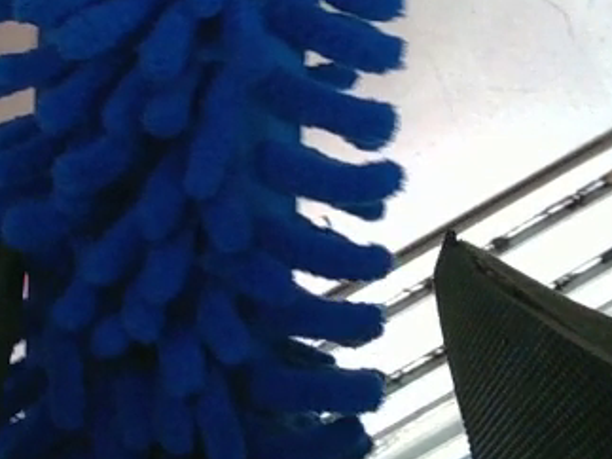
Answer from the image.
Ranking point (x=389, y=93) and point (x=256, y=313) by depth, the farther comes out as point (x=389, y=93).
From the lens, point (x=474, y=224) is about 13.1 inches away.
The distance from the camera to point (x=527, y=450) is 4.4 inches.
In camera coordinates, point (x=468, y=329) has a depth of 5.3 inches.
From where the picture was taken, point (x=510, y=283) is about 4.8 inches away.
